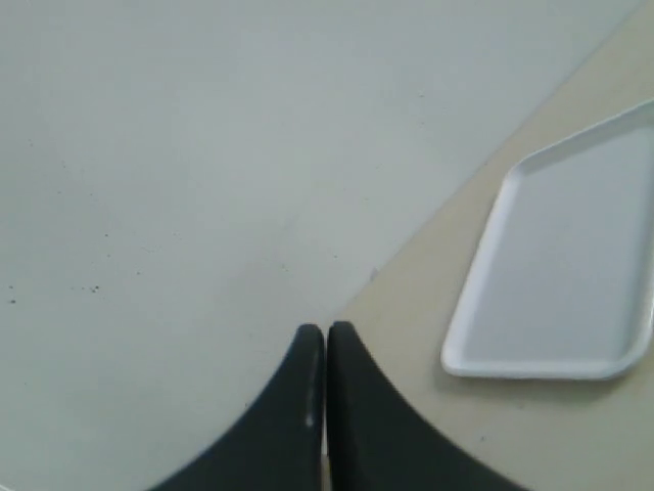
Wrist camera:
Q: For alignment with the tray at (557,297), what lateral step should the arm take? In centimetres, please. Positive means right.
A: 18.7
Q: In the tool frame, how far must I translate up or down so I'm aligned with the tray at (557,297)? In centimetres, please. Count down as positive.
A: 12.3
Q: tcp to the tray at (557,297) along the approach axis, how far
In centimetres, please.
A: 25.3
